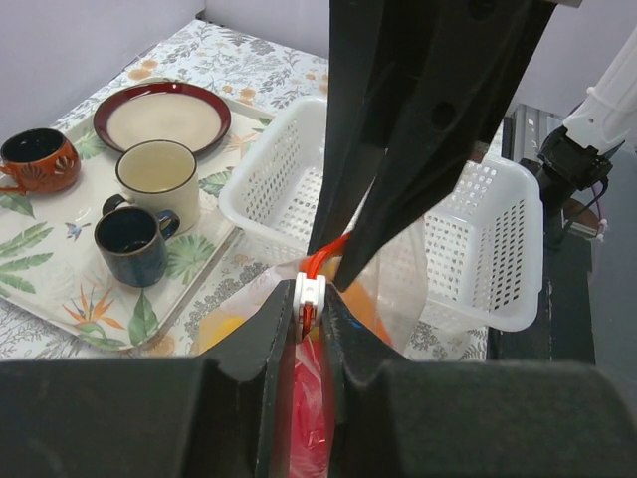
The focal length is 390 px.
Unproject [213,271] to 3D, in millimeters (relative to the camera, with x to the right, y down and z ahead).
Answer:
(-120, 35, 482)

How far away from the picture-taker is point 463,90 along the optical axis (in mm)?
115

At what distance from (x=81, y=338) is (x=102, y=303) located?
50mm

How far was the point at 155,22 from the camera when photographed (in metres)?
0.77

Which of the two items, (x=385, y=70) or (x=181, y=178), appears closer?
(x=385, y=70)

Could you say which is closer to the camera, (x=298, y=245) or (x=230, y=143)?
(x=298, y=245)

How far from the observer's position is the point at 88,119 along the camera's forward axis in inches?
23.41

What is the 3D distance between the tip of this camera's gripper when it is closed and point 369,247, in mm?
30

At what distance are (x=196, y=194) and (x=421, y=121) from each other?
1.297ft

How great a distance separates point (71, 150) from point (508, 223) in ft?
1.89

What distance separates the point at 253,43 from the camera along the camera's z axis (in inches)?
33.00

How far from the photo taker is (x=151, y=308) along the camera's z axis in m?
0.44

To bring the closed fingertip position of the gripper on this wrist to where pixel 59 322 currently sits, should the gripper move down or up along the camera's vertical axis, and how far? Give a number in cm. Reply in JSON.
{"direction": "down", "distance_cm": 6.5}

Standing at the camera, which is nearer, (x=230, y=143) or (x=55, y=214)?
(x=55, y=214)

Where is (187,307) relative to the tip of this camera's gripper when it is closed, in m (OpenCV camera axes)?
(-0.141, 0.056, 0.301)

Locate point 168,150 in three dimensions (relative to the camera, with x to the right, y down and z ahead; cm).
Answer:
(-17.2, -11.1, 47.2)

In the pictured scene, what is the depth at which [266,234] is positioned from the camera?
396 millimetres

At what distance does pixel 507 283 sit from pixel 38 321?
0.52 metres

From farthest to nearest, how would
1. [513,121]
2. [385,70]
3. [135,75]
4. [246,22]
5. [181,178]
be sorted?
[246,22] > [513,121] > [135,75] > [181,178] > [385,70]

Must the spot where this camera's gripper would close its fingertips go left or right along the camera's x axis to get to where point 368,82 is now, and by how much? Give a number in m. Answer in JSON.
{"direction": "right", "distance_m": 0.021}

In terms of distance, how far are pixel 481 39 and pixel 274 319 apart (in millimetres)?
94

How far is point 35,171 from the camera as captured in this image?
0.47m

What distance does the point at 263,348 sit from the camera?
0.08 metres

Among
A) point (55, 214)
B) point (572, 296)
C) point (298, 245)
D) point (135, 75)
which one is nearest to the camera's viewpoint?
point (298, 245)

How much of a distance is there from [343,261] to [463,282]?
41.2 cm

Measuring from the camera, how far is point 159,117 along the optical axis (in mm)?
624

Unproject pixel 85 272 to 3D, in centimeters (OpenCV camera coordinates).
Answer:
(-26.5, 3.5, 45.4)
